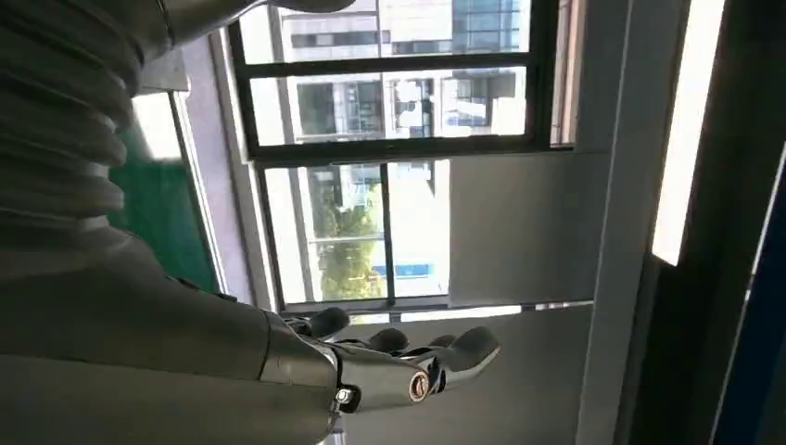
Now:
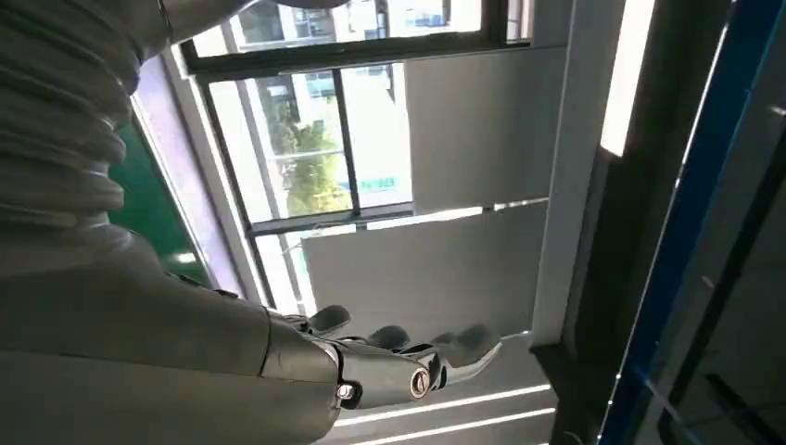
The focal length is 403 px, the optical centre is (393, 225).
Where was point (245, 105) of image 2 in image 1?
[293, 188]
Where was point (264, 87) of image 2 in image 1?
[313, 172]
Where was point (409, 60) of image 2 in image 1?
[453, 157]
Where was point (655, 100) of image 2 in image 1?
[708, 209]
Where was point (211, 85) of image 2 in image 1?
[267, 171]
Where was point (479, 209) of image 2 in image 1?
[518, 307]
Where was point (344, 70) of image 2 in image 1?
[390, 164]
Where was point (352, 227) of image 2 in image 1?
[386, 317]
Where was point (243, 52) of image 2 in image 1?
[299, 143]
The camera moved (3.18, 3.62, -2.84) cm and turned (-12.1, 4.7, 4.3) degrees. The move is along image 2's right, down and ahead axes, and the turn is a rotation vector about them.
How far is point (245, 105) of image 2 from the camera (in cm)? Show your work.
Match in image 1: (293, 188)
Lens distortion: small
Corrected for the turn = (293, 188) rotated by (12.1, -4.7, -4.3) degrees = (246, 107)
Shift in y = 107 - 105 = 2 px, too small to triangulate
Depth by eye ≈ 318.9 cm
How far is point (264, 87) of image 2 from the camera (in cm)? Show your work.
Match in image 1: (313, 172)
Lens distortion: small
Corrected for the turn = (313, 172) rotated by (12.1, -4.7, -4.3) degrees = (265, 88)
Shift in x = 265 - 264 = 1 px, too small to triangulate
Depth by eye ≈ 313.8 cm
